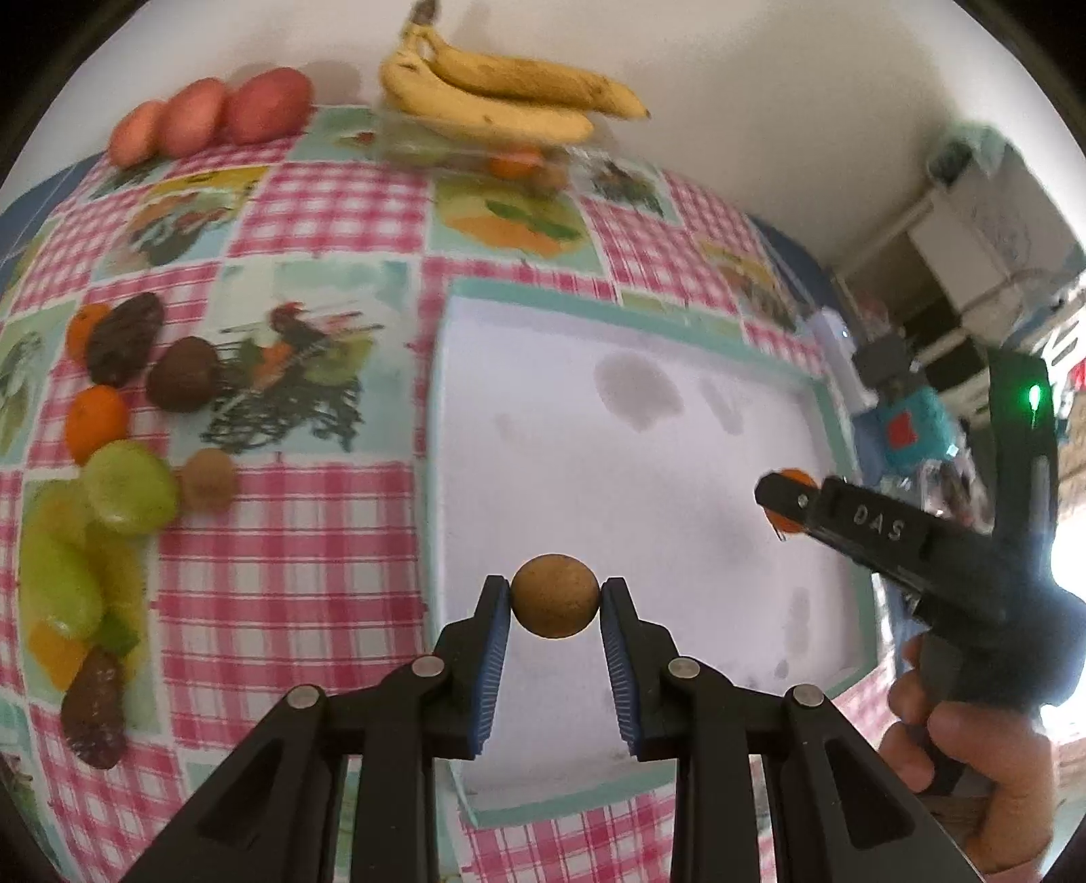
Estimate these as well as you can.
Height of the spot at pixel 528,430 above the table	0 mm.
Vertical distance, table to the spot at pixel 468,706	98 mm.
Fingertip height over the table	48 mm.
